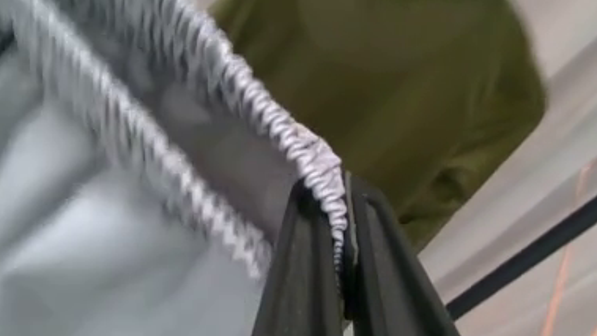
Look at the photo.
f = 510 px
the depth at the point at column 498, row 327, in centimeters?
122.9 centimeters
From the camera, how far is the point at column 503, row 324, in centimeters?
121.9 centimeters
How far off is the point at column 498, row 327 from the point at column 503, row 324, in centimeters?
1.6 centimeters
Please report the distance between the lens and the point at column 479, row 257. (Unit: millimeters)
1211 millimeters
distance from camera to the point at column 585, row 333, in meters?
1.110 meters
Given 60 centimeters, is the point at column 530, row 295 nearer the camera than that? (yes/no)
no
